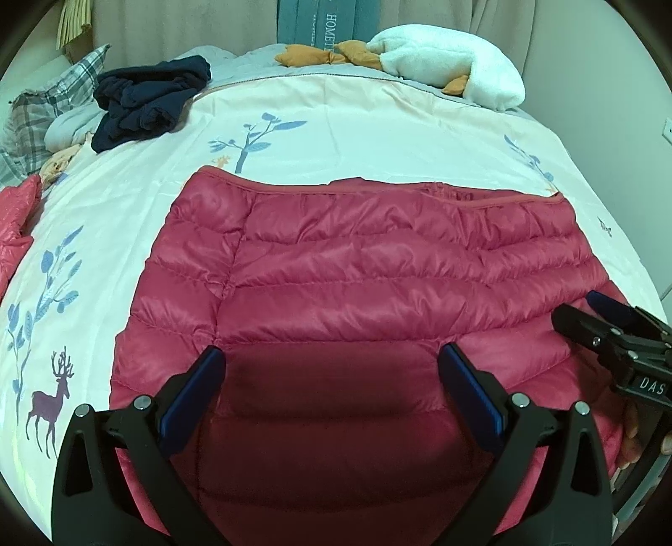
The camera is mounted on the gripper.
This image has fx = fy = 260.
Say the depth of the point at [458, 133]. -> 44.3 cm
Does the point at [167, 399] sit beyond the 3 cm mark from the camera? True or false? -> true
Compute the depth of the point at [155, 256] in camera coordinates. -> 11.8 cm
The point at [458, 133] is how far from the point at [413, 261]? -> 49.6 cm
